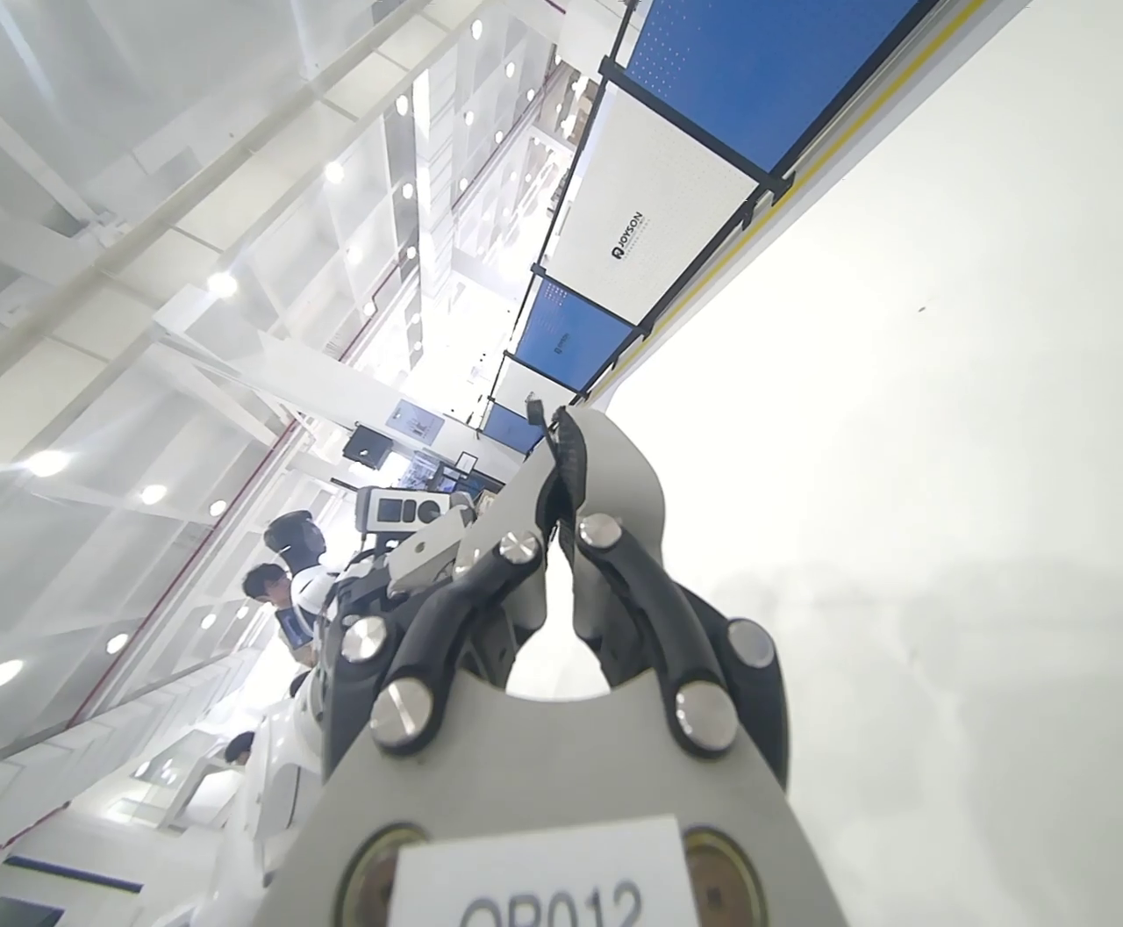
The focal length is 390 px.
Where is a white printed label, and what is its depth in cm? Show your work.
Location: (621, 873)
Edge pixels: (396, 871), (687, 871)
Size in pixels = 687 - 396 = 291 px
Real size ≈ 3.3 cm
Distance from the camera = focal length · real size / size in pixels = 390 · 3.3 / 291 = 4.4 cm
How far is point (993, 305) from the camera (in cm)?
17.8
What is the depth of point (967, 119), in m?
0.243
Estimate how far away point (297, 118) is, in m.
3.274
